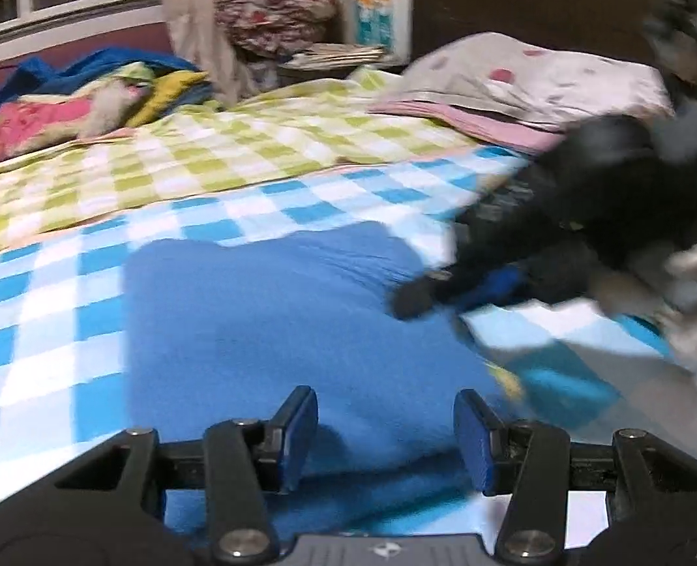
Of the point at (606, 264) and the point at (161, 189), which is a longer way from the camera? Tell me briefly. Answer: The point at (161, 189).
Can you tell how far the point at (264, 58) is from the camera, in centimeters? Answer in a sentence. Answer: That's 186.3 cm.
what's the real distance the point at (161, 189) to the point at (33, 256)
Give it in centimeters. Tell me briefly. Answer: Somewhere around 20.3 cm.
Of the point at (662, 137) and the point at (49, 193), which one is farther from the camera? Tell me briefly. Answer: The point at (49, 193), I'd say.
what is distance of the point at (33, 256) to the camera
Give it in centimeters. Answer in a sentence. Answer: It's roughly 45.2 cm from the lens.
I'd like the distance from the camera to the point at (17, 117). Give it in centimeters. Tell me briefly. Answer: 138.0 cm, roughly.
